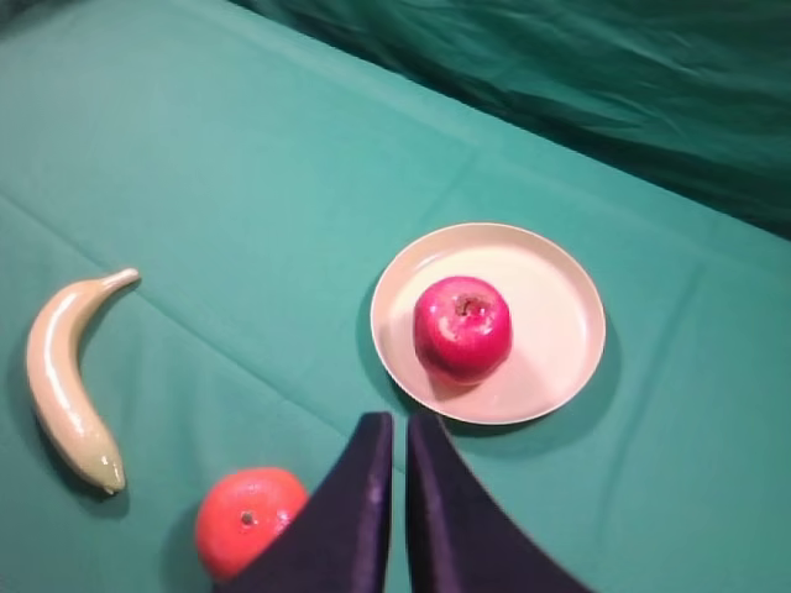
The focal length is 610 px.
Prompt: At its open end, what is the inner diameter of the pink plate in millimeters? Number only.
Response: 177

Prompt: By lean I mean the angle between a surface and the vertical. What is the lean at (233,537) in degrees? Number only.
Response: 83

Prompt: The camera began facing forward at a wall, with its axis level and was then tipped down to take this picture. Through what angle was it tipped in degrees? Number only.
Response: 58

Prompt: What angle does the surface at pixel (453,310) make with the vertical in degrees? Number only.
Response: 89

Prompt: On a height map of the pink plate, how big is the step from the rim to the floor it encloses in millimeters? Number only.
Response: 16

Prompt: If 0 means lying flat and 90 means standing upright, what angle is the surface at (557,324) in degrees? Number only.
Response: 2

